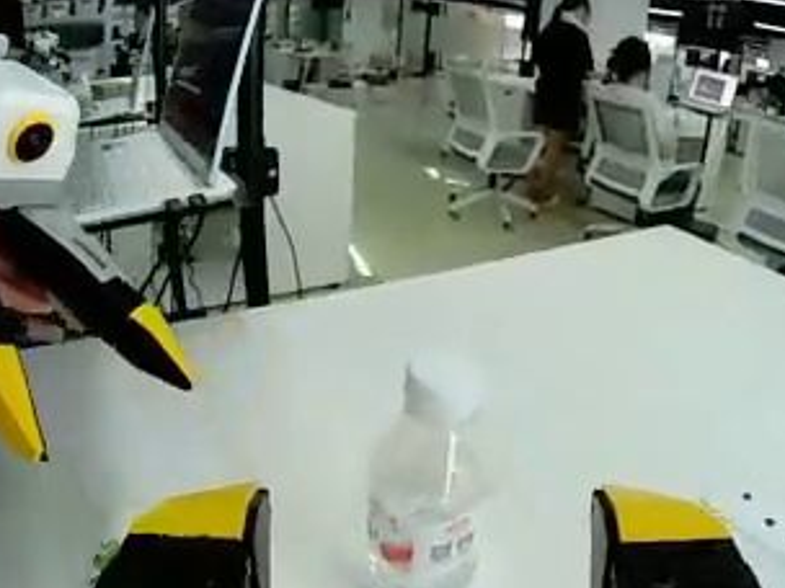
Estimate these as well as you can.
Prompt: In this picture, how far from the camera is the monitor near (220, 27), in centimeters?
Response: Roughly 55 centimeters.

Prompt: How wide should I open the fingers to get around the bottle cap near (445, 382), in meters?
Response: Roughly 0.03 meters.

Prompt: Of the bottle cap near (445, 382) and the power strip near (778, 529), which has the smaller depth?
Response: The bottle cap.

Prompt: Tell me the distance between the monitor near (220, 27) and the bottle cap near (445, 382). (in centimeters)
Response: Roughly 51 centimeters.

